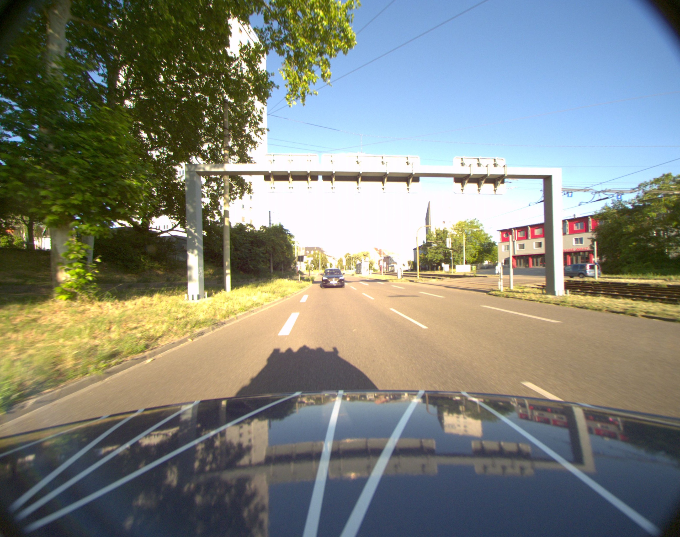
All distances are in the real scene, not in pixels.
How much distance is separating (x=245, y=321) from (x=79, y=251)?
180 inches

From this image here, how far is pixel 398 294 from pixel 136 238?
1929 centimetres

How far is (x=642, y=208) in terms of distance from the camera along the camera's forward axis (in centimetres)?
3159

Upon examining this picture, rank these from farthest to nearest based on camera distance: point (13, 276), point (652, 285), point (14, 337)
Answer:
point (652, 285) > point (13, 276) > point (14, 337)

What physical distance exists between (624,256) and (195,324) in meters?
46.9

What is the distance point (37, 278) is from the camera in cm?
1169

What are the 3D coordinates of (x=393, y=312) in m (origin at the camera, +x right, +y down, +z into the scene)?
(1.84, 1.47, 8.51)

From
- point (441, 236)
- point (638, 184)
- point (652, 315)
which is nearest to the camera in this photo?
point (652, 315)

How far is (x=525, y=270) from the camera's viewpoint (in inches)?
2001

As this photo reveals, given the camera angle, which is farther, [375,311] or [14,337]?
[375,311]

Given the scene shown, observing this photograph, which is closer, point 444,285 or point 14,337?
point 14,337

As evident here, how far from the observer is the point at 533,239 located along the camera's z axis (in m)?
66.3

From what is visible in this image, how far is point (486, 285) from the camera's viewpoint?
18291mm

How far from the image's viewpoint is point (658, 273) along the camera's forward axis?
25877mm

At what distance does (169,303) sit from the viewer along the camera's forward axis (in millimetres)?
9401

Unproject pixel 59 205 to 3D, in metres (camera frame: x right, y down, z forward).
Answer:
(-6.77, -1.58, 5.73)

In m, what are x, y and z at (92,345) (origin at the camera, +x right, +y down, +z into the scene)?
(-5.08, 1.51, 4.88)

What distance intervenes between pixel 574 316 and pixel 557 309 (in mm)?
1456

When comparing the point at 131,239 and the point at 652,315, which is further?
the point at 131,239

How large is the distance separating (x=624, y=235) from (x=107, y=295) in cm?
5264

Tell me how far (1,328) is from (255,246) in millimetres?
25514

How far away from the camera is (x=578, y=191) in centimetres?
1452

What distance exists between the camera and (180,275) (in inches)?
797
